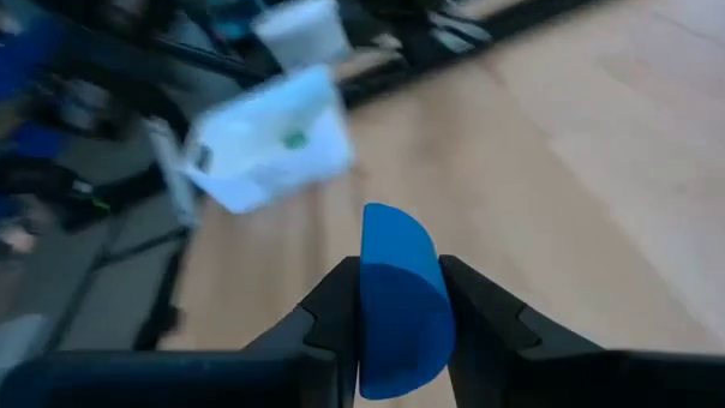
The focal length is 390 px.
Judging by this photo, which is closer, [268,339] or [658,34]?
[268,339]

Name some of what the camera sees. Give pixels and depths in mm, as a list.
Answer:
- blue block (399,294): 77 mm

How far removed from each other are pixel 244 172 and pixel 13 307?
261.6cm

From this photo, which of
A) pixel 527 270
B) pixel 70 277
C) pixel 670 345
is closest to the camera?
pixel 670 345

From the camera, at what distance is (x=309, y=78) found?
0.496 meters

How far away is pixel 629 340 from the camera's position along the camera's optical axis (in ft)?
0.760

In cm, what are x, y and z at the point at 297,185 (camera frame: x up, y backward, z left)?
(2.2, -46.9, 7.9)

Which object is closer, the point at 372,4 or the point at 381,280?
the point at 381,280

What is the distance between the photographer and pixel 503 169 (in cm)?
36.7

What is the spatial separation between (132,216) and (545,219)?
604mm

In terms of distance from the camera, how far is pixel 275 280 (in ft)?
1.258

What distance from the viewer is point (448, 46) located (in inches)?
20.64

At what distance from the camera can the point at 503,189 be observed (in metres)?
0.351

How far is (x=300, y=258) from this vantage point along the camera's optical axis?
15.38 inches

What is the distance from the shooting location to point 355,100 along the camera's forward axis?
555 millimetres

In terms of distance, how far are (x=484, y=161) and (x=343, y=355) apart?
349mm

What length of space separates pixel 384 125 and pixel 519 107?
16.3 cm

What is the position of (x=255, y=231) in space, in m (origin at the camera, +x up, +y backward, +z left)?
(-0.031, -0.452, 0.125)
